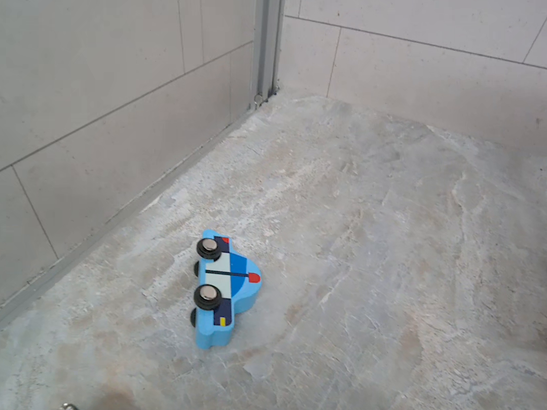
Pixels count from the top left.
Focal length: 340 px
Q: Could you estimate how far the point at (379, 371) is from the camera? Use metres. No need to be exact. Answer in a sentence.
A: Along the camera's viewing axis, the point at (379, 371) is 0.19 metres out.
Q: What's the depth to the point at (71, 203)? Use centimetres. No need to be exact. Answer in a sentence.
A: Relative to the camera, the point at (71, 203) sits at a depth of 28 centimetres.
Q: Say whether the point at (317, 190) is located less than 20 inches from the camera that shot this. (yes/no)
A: Yes
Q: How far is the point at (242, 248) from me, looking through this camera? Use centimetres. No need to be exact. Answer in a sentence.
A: Along the camera's viewing axis, the point at (242, 248) is 25 centimetres out.
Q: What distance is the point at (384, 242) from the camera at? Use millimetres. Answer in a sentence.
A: The point at (384, 242) lies at roughly 275 millimetres from the camera.
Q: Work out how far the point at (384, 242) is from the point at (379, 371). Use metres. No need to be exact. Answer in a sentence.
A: The straight-line distance between the point at (384, 242) and the point at (379, 371) is 0.11 metres.
